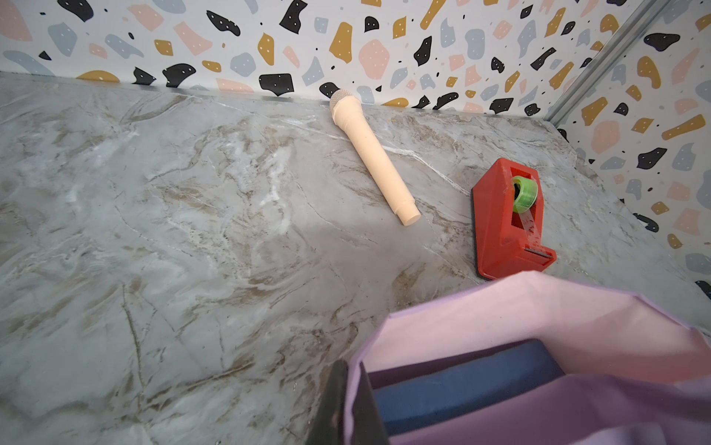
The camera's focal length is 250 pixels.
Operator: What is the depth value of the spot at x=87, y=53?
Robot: From where the picture was taken, the spot at x=87, y=53 is about 13.9 in away.
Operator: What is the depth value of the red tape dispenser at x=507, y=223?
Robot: From where the picture was taken, the red tape dispenser at x=507, y=223 is about 11.7 in away.
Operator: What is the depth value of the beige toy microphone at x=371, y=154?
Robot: From where the picture was taken, the beige toy microphone at x=371, y=154 is about 13.8 in away.
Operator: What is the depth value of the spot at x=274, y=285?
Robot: From where the picture was taken, the spot at x=274, y=285 is about 10.1 in away.
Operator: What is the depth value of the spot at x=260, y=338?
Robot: From where the picture was taken, the spot at x=260, y=338 is about 9.0 in away.
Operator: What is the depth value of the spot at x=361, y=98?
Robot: From where the picture was taken, the spot at x=361, y=98 is about 19.6 in away.
